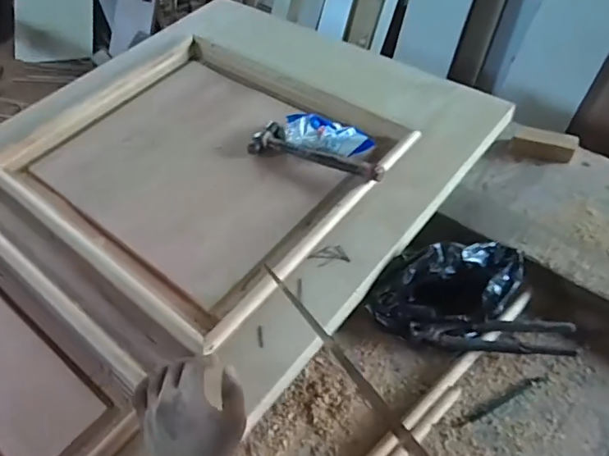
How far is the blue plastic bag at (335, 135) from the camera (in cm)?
82.5
